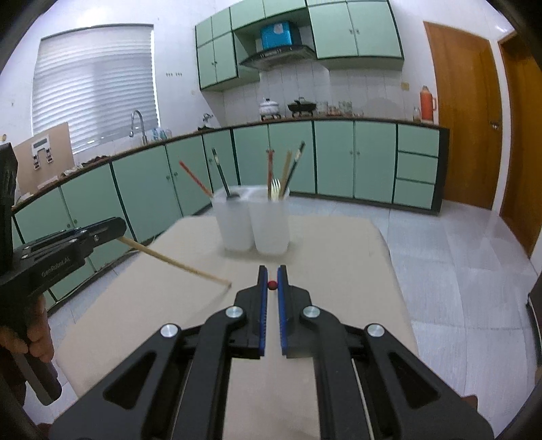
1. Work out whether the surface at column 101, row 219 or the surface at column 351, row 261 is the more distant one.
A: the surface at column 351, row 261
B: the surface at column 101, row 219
B
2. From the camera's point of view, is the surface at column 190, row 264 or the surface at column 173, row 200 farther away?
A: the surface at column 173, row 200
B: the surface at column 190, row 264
A
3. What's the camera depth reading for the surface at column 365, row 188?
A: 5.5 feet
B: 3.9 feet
A
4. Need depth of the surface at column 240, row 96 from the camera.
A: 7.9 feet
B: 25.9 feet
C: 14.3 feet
A
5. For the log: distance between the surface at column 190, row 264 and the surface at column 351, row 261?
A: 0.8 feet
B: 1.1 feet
B
